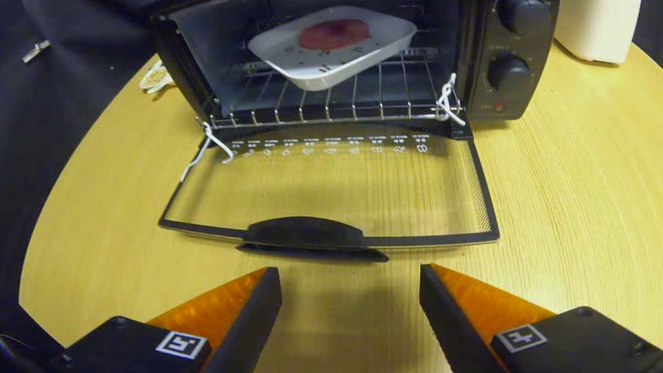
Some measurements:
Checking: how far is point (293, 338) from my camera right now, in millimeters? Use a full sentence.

The estimated depth of point (293, 338) from the camera is 197 mm.

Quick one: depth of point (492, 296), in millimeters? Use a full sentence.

From the viewpoint of this photo, point (492, 296) is 108 mm away.

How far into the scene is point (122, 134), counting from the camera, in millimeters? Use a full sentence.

Looking through the camera, point (122, 134) is about 404 mm away.

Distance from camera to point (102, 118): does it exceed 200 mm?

yep

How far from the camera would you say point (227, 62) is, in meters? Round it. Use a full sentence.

Along the camera's viewing axis, point (227, 62) is 0.29 m out.

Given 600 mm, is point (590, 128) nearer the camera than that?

yep

